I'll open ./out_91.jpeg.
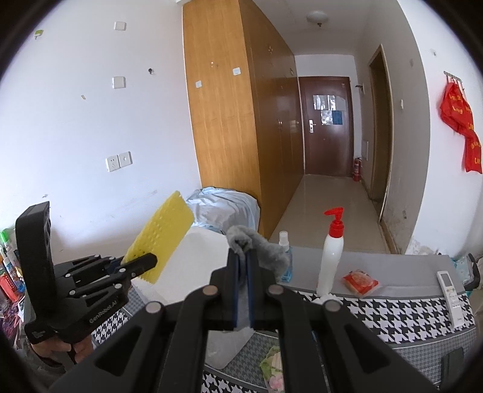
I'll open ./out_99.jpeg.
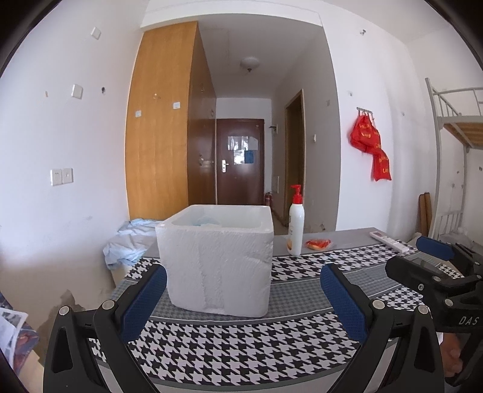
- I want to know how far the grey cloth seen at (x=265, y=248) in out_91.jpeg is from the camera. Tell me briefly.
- 0.12 metres from the camera.
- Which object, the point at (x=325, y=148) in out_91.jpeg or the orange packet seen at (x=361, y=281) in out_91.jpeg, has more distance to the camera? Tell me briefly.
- The point at (x=325, y=148) in out_91.jpeg is more distant.
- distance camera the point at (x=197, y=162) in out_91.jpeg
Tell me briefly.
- Estimated at 1.61 metres.
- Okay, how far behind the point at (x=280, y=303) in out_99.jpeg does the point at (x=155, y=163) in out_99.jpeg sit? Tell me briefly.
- It's 1.07 metres deeper.
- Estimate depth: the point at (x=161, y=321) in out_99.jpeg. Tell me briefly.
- Approximately 0.26 metres.
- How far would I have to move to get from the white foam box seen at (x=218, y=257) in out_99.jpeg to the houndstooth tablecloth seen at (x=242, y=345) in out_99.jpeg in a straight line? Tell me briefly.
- 0.14 metres or so.
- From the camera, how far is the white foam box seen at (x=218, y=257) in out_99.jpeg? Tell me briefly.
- Roughly 0.26 metres from the viewpoint.
